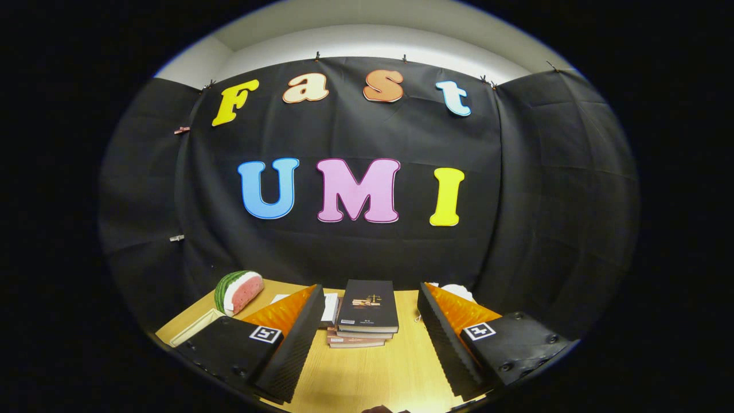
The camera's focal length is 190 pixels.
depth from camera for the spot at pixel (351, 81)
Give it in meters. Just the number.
0.708
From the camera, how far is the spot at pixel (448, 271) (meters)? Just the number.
0.956
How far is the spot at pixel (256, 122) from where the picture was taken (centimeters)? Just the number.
72.4
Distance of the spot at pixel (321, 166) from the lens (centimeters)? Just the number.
80.3
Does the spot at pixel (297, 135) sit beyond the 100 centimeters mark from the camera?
no
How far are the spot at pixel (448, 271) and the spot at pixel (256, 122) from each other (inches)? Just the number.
54.8
